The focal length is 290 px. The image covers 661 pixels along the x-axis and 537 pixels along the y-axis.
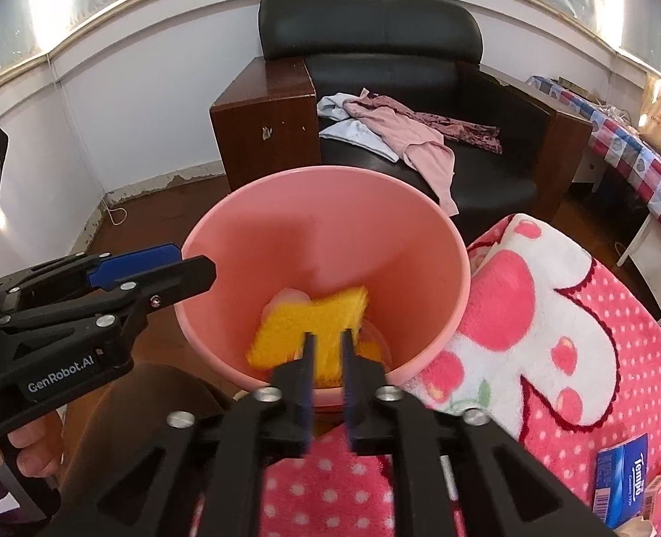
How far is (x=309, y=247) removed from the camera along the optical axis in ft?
1.11

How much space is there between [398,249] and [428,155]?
38.5 cm

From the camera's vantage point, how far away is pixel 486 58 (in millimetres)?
927

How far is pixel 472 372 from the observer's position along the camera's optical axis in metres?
0.16

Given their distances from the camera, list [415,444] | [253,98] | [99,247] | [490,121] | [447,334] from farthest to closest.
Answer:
[99,247], [490,121], [253,98], [447,334], [415,444]

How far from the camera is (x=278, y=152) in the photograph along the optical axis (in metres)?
0.47

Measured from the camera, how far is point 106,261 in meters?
0.12

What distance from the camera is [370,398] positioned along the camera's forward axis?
79 millimetres

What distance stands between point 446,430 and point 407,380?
0.08 meters

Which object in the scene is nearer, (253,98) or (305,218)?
(305,218)

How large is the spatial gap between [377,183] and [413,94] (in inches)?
29.52

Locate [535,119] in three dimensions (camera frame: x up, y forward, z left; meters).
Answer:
(0.365, 0.492, -0.508)

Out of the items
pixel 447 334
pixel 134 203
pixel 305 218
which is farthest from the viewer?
pixel 134 203

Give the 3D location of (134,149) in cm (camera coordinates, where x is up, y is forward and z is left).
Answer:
(58.4, 106.4, 96.3)

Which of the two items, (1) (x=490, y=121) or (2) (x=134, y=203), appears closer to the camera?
(1) (x=490, y=121)

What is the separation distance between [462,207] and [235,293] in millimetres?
486

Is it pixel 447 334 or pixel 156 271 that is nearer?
pixel 156 271

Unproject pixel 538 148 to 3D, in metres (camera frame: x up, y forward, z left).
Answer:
(0.295, 0.518, -0.515)

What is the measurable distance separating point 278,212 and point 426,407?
0.26 m

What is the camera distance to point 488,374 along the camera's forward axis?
164 millimetres

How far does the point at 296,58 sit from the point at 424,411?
932mm

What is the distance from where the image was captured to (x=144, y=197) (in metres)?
1.24

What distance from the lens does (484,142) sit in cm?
61.7
